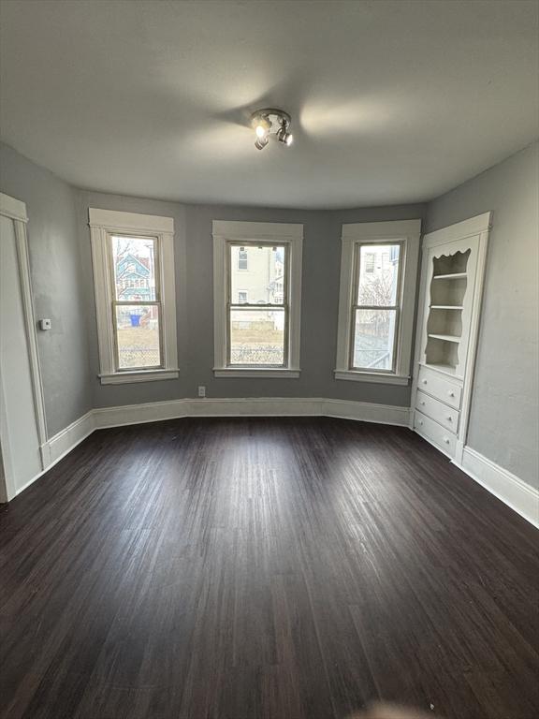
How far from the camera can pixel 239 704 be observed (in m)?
1.24

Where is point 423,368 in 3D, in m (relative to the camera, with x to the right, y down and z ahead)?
(1.74, 0.10, 3.79)

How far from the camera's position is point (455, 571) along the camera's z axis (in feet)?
6.18

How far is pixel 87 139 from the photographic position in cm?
234

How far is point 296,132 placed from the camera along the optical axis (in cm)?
219

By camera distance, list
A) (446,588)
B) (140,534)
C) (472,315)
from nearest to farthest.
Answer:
(446,588) < (140,534) < (472,315)

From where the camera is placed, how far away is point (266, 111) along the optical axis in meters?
1.94

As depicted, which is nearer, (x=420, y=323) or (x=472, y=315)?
(x=472, y=315)

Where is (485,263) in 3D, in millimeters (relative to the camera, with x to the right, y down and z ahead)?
(1828, -813, 2846)

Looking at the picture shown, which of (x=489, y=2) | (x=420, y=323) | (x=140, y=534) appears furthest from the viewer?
(x=420, y=323)

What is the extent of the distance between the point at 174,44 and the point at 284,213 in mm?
2687

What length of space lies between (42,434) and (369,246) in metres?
3.91

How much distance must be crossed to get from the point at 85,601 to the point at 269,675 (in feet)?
3.16

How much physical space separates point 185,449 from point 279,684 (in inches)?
89.9

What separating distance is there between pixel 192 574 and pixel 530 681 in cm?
154

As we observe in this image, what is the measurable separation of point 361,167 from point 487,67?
119 cm

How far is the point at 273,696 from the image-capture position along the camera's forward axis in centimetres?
127

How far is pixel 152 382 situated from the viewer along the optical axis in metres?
4.08

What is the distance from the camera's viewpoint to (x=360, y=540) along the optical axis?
2.11m

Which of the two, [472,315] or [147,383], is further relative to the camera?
[147,383]

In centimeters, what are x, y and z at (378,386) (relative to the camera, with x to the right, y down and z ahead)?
(135, 33, 415)

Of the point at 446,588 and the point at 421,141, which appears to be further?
the point at 421,141

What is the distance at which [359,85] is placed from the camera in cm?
172
